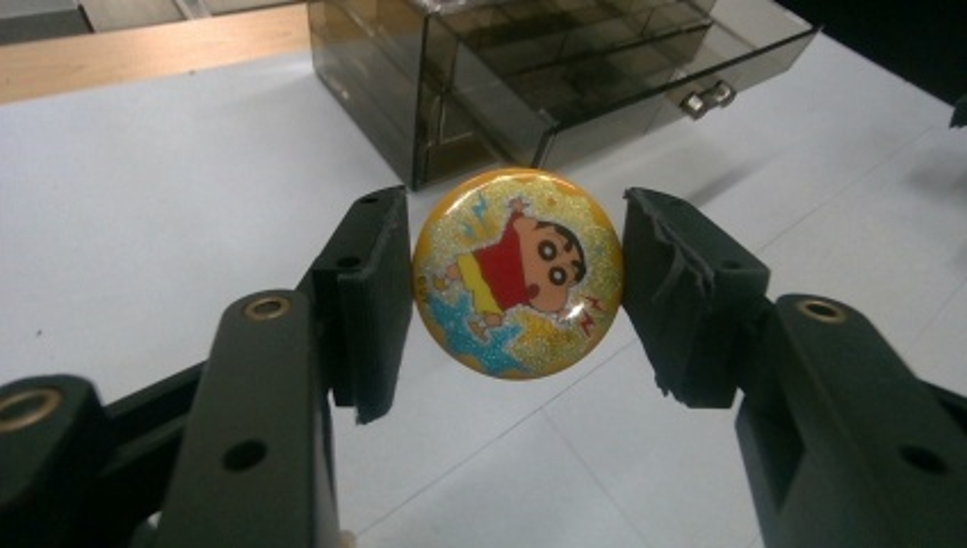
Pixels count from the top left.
**Pick the nearer of the round glittery gold badge and the drawer box. Answer in JSON.**
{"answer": "round glittery gold badge"}

**In this image, is the round glittery gold badge narrower than 0.73 inches? Answer in JSON.**
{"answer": false}

**In this picture, how far from the camera is the small metal handle? [inches] Answer in JSON.**
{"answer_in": 9.5}

